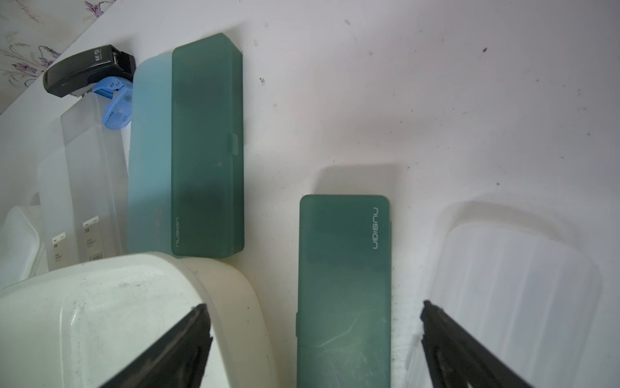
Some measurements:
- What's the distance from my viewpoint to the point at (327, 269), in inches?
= 6.4
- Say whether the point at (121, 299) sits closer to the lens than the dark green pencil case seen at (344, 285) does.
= Nope.
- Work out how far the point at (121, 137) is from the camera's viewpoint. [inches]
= 11.1
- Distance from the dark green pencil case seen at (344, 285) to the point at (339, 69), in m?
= 0.166
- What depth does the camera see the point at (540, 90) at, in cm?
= 14.4
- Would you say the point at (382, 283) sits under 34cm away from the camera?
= Yep.
